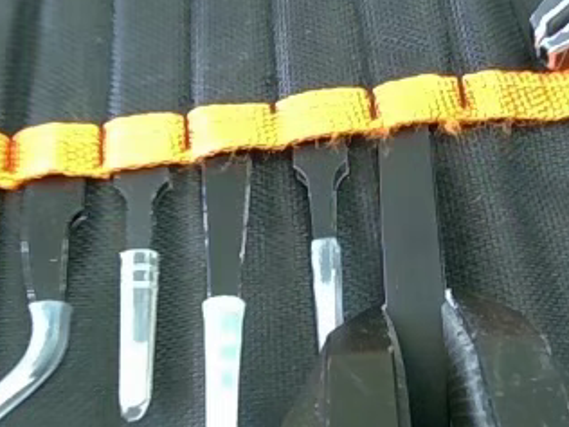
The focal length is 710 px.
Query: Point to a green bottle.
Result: I don't see any green bottle in this image.
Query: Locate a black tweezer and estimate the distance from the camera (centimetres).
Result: [409, 209], 11 cm
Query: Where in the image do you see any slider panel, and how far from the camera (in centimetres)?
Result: This photo doesn't show any slider panel.
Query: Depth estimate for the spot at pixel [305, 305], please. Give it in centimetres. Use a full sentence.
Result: The estimated depth of the spot at pixel [305, 305] from the camera is 11 cm.
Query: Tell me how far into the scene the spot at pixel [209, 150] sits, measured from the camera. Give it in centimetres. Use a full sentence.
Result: The camera's distance to the spot at pixel [209, 150] comes out to 12 cm.
